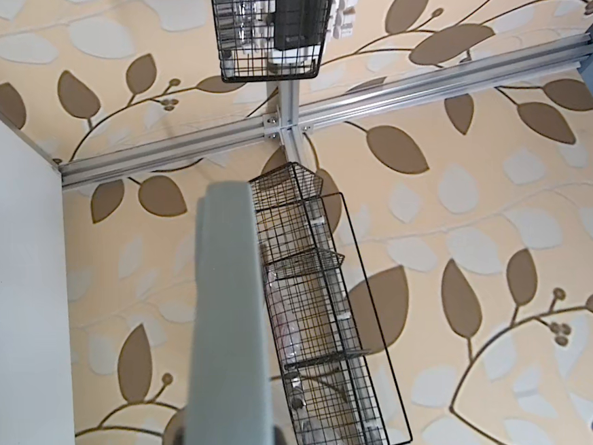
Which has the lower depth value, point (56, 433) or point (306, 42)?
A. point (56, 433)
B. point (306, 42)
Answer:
B
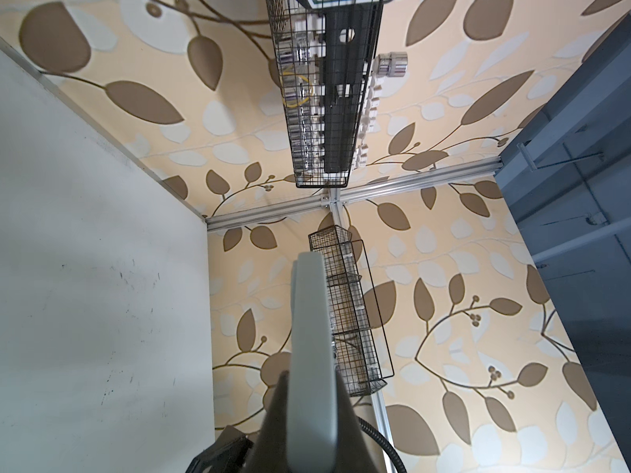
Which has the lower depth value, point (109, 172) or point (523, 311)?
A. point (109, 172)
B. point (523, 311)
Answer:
A
